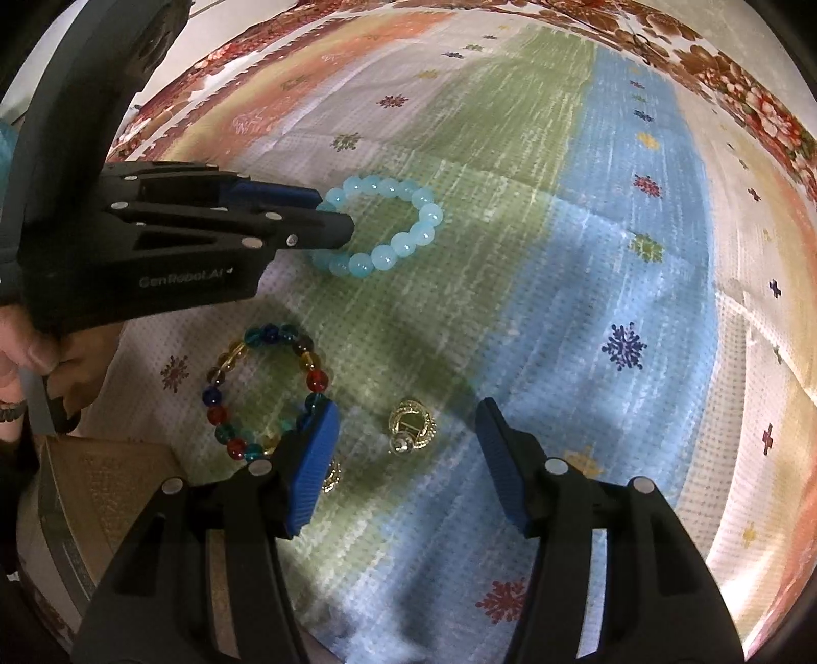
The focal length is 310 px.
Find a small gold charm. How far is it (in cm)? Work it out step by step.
Position in the image: (412, 434)
Opposite edges: (388, 428), (435, 423)
Span in the image = √((435 − 388)² + (428 − 423)²) = 47 px
Actual span ≈ 1.8 cm
Depth = focal length × actual span ÷ span in the image = 310 × 1.8 ÷ 47 = 11.9 cm
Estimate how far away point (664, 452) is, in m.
0.093
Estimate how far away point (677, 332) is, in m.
0.110
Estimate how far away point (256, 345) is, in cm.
13.6
